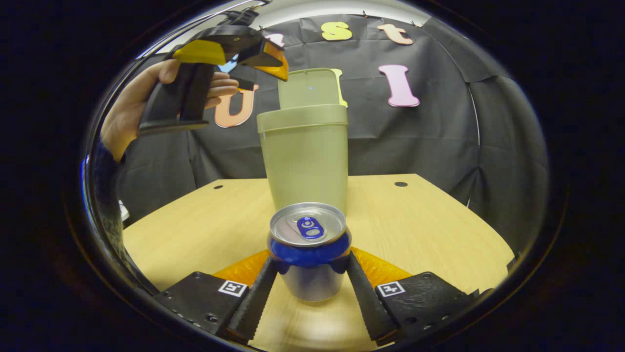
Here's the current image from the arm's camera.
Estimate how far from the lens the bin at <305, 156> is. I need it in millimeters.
about 313 millimeters
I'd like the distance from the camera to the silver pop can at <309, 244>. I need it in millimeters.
about 95 millimeters
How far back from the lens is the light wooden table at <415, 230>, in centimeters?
about 28.1 centimeters
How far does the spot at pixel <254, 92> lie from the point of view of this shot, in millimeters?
about 729 millimeters
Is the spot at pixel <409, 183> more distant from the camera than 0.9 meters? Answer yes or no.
no
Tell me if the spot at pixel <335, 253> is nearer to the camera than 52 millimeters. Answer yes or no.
no
